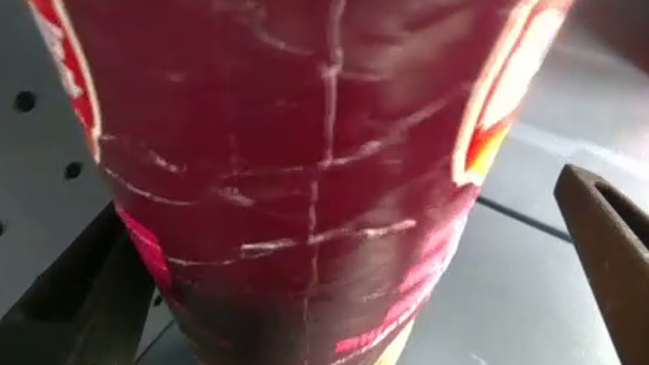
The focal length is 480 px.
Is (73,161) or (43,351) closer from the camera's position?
(43,351)

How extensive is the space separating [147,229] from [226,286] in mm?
14

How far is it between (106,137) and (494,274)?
196 millimetres

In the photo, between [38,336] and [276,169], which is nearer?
[276,169]

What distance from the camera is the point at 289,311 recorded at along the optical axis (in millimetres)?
73

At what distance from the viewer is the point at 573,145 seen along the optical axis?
0.884 feet

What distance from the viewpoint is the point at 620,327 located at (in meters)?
0.095

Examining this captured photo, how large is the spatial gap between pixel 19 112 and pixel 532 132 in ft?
0.815

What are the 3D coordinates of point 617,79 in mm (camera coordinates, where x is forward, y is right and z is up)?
(307, 185, 65)

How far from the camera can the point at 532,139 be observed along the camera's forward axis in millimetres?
274

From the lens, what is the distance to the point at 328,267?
2.56 inches

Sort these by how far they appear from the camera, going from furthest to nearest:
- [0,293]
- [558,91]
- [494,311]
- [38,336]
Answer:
[558,91] > [494,311] > [0,293] > [38,336]

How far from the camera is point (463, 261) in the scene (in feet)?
0.729

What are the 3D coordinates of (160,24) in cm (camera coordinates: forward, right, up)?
(4.3, -1.4, 1.4)

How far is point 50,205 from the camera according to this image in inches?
5.55

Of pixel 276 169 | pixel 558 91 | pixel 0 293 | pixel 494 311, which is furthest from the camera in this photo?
pixel 558 91

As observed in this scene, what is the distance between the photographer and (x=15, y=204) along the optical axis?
13.2cm

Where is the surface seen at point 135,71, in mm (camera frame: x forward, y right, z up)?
(47, -18, 10)

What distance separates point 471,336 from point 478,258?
39 millimetres

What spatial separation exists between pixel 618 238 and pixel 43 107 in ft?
0.453

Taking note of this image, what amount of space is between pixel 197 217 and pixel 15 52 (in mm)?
86

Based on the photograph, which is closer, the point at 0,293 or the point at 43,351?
the point at 43,351

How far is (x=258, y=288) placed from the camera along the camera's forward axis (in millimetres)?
70
